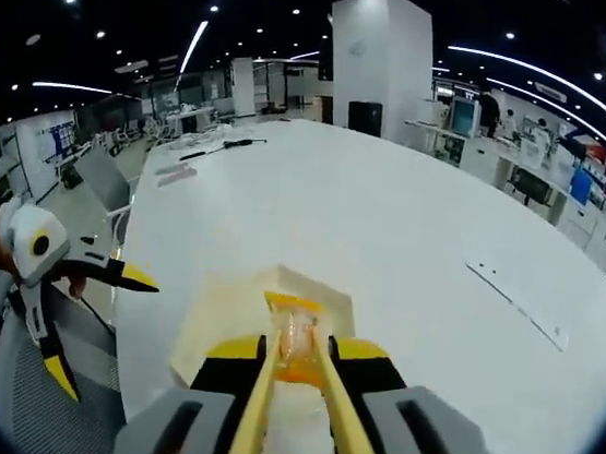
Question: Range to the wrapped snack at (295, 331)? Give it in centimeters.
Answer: Its depth is about 12.4 cm.

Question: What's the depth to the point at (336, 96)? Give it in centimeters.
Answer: 294.3 cm from the camera.

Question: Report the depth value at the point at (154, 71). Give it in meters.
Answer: Roughly 4.312 m from the viewpoint.

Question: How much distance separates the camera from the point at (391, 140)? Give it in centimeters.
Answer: 261.5 cm, roughly.

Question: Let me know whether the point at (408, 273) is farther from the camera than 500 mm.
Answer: no

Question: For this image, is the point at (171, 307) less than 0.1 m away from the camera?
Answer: no

